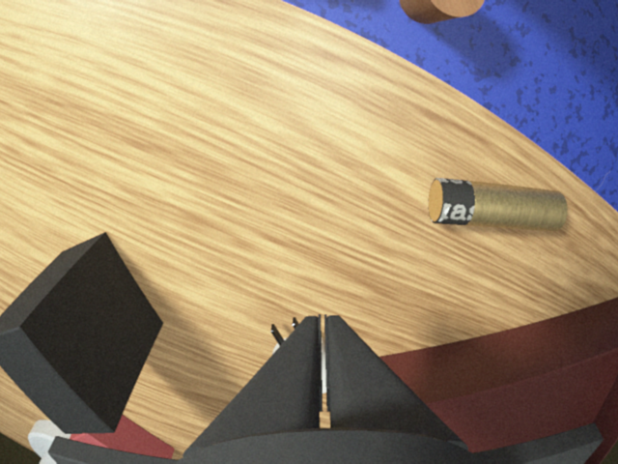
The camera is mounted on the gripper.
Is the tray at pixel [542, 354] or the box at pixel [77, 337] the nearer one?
the box
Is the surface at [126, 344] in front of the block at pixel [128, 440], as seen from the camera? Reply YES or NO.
YES
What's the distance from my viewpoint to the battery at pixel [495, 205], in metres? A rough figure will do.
around 0.15 m
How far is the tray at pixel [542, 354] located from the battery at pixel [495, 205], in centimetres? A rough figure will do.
around 11 cm
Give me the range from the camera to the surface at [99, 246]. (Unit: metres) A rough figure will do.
around 0.18 m
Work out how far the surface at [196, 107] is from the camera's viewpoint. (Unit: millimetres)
around 157 mm
